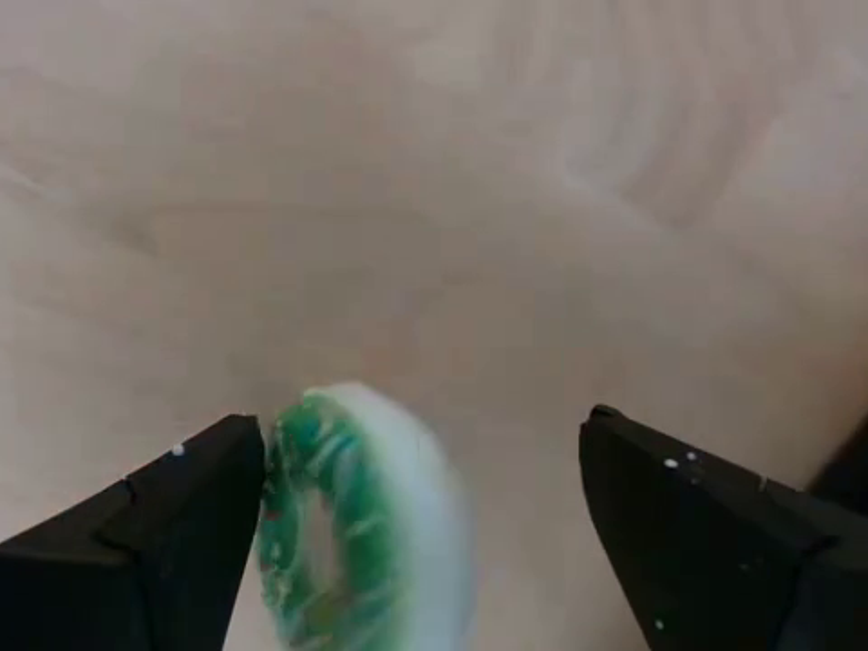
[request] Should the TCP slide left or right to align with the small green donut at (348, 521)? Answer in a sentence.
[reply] The lateral correction needed for the small green donut at (348, 521) is to the left.
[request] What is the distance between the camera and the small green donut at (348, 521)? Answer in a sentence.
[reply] The small green donut at (348, 521) sits 95 millimetres from the camera.
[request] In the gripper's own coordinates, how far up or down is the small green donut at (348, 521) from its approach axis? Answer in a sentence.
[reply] In the wrist camera image, the vertical offset of the small green donut at (348, 521) from the gripper's pointing line is 7 millimetres down.
